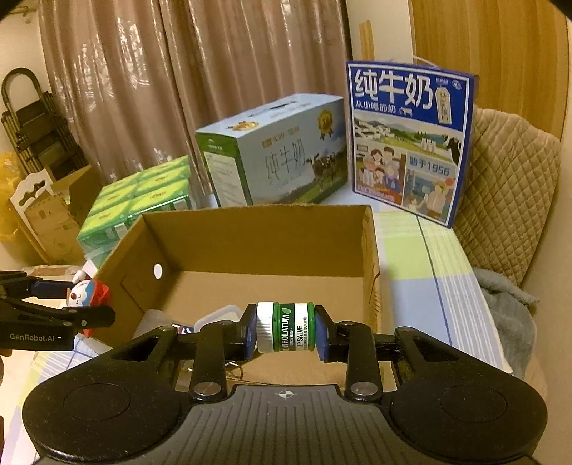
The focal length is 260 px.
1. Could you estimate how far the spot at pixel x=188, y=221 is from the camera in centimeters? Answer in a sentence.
The camera is separated from the spot at pixel x=188, y=221 by 36.0 centimetres.
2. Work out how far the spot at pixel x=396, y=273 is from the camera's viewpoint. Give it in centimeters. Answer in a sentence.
The spot at pixel x=396, y=273 lies at roughly 38.1 centimetres from the camera.
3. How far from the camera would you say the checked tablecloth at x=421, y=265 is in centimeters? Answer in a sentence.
Along the camera's viewing axis, the checked tablecloth at x=421, y=265 is 38.2 centimetres out.
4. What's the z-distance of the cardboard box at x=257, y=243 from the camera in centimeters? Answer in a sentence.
By my estimate, the cardboard box at x=257, y=243 is 36.8 centimetres from the camera.
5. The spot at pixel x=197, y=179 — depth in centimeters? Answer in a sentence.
The range from the camera to the spot at pixel x=197, y=179 is 59.4 centimetres.
